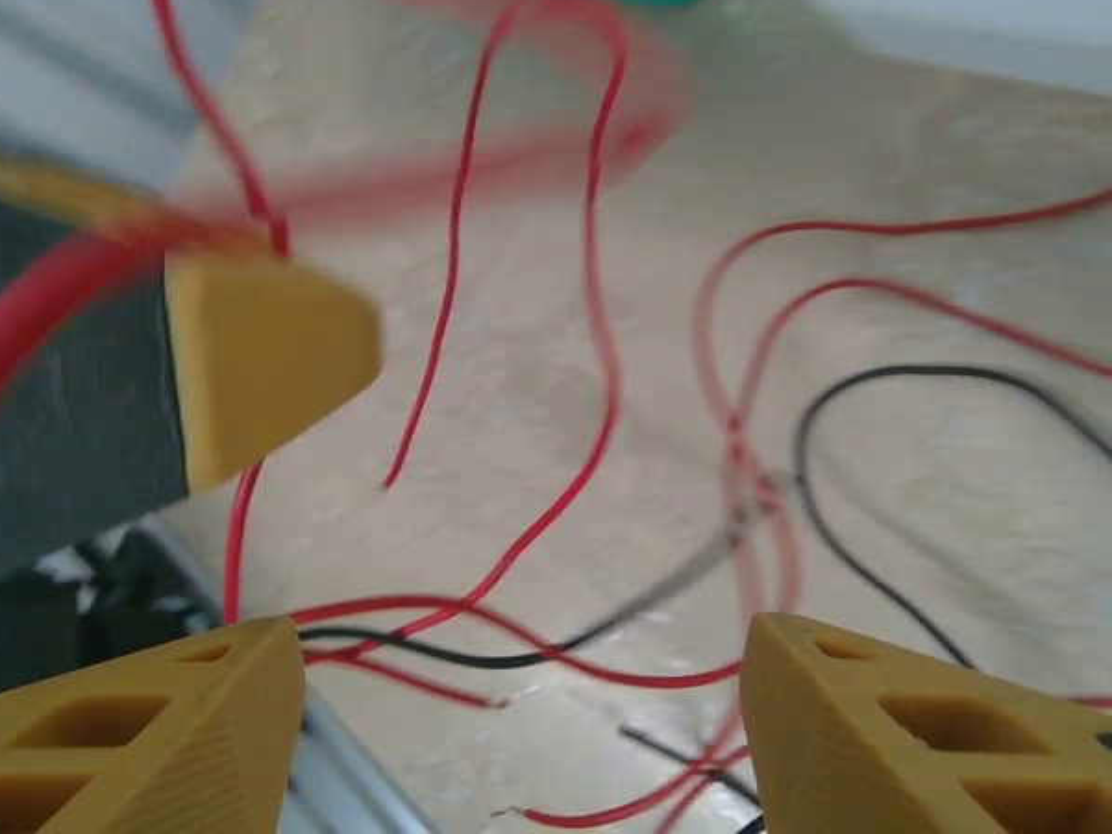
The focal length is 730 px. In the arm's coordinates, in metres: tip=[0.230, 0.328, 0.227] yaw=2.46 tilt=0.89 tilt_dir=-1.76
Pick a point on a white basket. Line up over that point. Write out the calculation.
White basket: at (1024, 12)
Spot straight below the gripper: (816, 617)
Offset right in the image ≈ 0.083 m
Offset up in the image ≈ 0.145 m
Image right, in the arm's axes = (cos(yaw), sin(yaw)) = (cos(2.46), sin(2.46)) = (-0.777, 0.630)
Image up, in the arm's axes = (-sin(yaw), cos(yaw)) = (-0.630, -0.777)
Move = offset right × image right + offset up × image up = 0.083 × (-0.777, 0.630) + 0.145 × (-0.630, -0.777) = (-0.156, -0.060) m
New position = tip + move = (0.230, 0.328) + (-0.156, -0.060) = (0.074, 0.268) m
Length of the move = √((-0.156)² + (-0.060)²) = 0.167 m
Lined up to begin with (within 0.02 m)? 0.167 ≥ 0.02, so no
